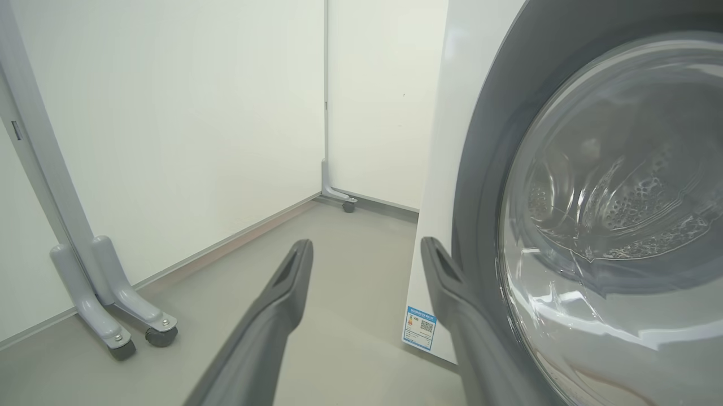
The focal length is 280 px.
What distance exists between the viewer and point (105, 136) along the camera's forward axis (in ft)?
1.708

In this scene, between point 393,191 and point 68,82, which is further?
point 393,191

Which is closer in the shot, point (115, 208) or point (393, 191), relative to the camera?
point (115, 208)

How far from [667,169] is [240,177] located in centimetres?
89.0

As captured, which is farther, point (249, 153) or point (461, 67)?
point (249, 153)

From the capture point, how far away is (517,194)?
1.277ft

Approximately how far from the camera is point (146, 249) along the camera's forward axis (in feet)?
2.124

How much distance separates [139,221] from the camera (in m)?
0.618

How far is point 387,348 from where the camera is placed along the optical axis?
58.1 centimetres

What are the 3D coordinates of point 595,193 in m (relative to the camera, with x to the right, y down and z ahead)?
(0.320, -0.002, 0.371)

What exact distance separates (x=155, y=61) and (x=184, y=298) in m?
0.547

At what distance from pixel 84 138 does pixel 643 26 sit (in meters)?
0.818

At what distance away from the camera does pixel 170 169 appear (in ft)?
2.112

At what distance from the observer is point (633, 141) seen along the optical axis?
32.9cm

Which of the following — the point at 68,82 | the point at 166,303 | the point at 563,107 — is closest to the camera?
the point at 563,107

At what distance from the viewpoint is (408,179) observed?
99.9 cm

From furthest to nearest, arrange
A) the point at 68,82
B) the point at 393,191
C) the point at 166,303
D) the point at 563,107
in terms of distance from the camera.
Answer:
the point at 393,191 > the point at 166,303 > the point at 68,82 > the point at 563,107

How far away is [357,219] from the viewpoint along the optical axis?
106.8 cm

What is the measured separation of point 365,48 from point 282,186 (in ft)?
1.795

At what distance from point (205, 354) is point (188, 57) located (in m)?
0.634

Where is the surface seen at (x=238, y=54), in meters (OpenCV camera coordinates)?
(-0.313, -0.361, 0.710)

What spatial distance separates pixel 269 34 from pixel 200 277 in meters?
0.698

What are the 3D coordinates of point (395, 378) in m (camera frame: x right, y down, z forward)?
(0.067, 0.353, 0.526)
